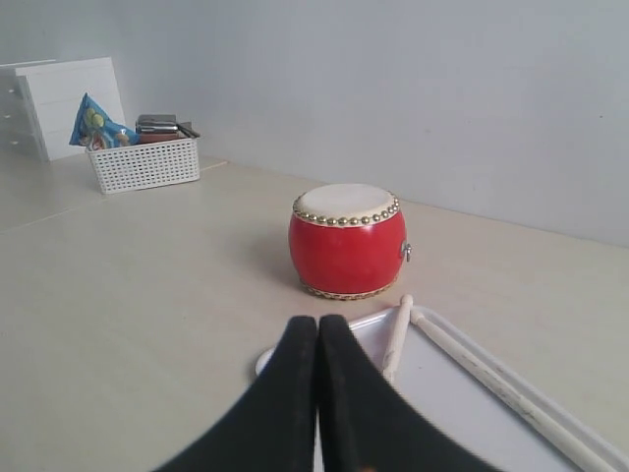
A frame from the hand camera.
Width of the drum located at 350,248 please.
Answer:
~135 mm
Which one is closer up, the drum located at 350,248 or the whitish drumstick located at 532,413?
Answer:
The whitish drumstick
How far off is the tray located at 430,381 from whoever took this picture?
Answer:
~421 mm
